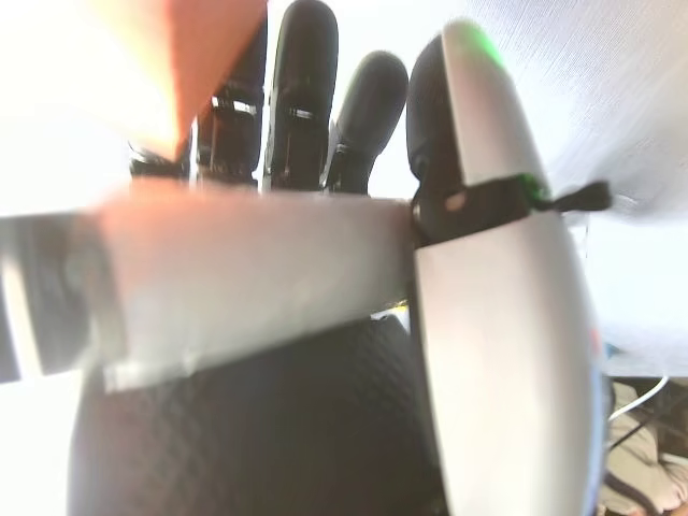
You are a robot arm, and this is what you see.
<question>Has the spot at pixel (591, 218) got more than 37 centimeters of space between it and the camera? Return a boolean.</question>
<answer>False</answer>
